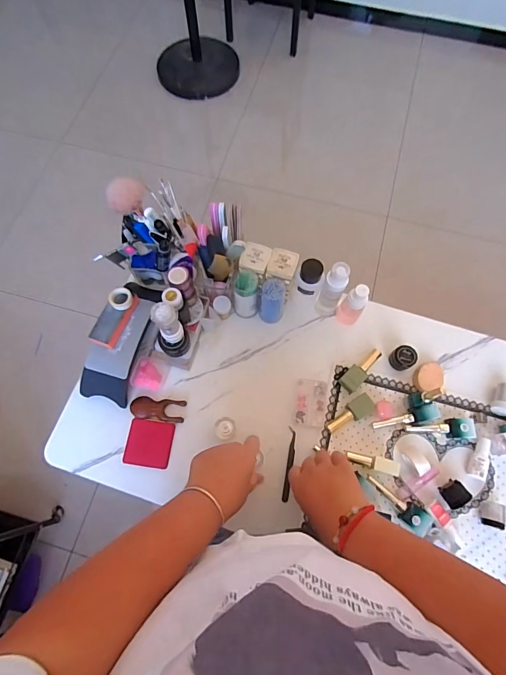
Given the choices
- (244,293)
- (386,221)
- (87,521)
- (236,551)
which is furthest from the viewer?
(386,221)

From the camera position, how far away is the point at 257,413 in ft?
2.075

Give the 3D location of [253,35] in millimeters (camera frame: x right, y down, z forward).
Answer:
(2, -1717, 2126)

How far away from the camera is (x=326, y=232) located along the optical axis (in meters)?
1.725

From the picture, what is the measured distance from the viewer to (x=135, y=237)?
62.1cm

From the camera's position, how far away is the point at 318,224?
1730 millimetres

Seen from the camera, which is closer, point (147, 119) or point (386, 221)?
point (386, 221)

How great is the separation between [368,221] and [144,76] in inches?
54.47

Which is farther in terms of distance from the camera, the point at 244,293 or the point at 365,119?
the point at 365,119

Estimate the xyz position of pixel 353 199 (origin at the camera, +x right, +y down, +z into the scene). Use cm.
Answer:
(43.8, -60.4, 163.1)

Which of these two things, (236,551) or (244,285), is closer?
(236,551)

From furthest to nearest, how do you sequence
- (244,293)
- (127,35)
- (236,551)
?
(127,35) > (244,293) > (236,551)

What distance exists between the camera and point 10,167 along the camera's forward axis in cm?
155.2

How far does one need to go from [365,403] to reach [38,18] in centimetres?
251.6

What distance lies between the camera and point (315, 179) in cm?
173.8

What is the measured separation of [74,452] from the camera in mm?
606

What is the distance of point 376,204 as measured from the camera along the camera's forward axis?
1600 millimetres

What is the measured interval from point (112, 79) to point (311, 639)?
7.726 feet

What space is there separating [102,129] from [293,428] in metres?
2.005

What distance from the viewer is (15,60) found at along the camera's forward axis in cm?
185.2

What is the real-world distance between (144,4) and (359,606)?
2498mm

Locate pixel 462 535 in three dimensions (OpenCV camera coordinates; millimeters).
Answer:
(319, 301, 569)

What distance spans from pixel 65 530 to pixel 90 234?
119.7 centimetres
